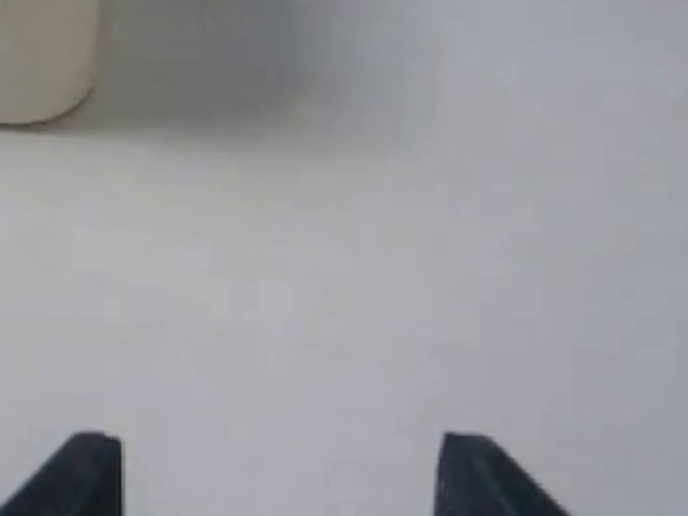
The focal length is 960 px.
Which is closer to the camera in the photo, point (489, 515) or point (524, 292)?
point (489, 515)

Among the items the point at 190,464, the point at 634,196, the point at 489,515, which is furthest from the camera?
the point at 634,196

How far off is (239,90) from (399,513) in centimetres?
27.3

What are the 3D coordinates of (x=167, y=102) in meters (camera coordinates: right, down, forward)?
(-0.106, -0.093, 0.570)

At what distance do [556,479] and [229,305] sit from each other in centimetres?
18.4

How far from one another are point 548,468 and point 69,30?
32.7 centimetres

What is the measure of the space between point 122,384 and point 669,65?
0.432 metres

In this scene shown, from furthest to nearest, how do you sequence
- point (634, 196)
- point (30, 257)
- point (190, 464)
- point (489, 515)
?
point (634, 196) > point (30, 257) > point (190, 464) > point (489, 515)

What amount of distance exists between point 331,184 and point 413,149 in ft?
0.199

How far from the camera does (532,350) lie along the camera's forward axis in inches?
20.41

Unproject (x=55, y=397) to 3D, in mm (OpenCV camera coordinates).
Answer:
(-137, 67, 454)

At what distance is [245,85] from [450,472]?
1.643 feet

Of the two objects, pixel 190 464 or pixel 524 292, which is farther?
pixel 524 292

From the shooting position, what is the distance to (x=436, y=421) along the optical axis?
1.591 feet

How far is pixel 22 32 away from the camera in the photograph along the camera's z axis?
1.536 ft

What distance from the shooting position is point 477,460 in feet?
0.360

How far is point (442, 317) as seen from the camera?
0.520 metres

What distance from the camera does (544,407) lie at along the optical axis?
50.1 cm

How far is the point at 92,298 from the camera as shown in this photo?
1.599 feet

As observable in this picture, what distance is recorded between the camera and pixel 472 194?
22.55 inches

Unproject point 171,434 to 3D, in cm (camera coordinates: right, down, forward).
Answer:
(-8.2, 8.4, 45.4)

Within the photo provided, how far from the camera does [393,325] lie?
20.15 inches

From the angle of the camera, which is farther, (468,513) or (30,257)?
(30,257)
